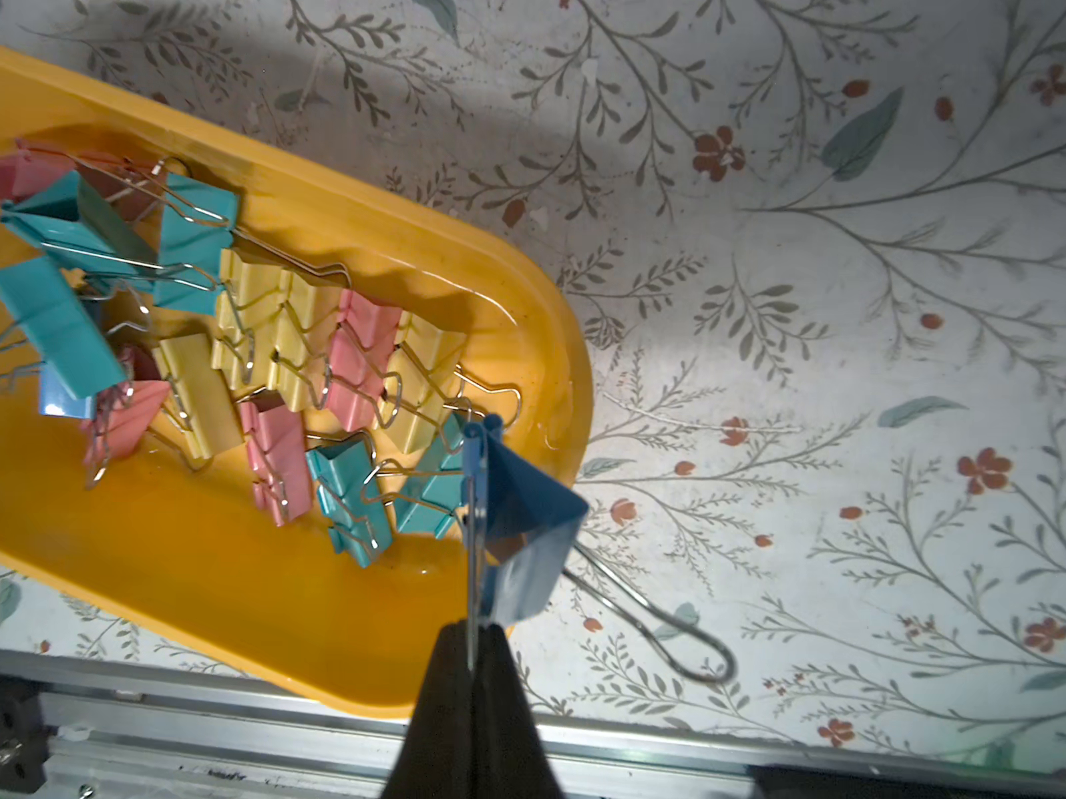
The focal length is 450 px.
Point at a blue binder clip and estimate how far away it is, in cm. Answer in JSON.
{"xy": [66, 221], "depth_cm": 15.3}
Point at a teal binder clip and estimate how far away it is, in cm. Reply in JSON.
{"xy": [200, 209], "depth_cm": 17.3}
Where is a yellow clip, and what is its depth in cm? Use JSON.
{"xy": [182, 357], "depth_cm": 19.1}
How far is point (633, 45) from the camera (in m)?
0.169
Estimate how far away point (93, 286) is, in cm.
18.6
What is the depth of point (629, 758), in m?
0.233
